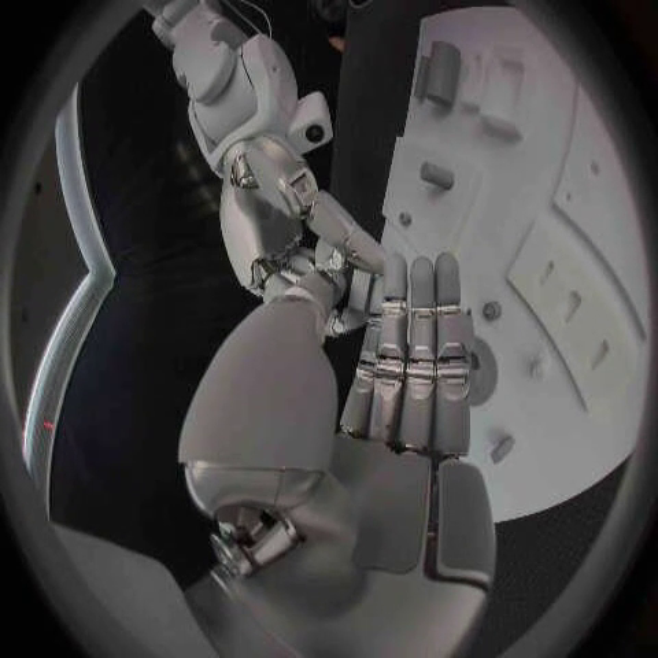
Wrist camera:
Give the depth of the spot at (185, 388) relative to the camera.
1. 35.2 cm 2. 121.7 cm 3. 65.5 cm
3
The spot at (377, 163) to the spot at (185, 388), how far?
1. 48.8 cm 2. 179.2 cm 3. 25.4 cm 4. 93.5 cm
4
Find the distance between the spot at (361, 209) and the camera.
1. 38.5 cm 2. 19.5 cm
1
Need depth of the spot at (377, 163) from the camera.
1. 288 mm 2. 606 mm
1
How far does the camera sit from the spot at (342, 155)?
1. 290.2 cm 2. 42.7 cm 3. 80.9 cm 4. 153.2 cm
2
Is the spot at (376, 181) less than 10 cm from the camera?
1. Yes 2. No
2
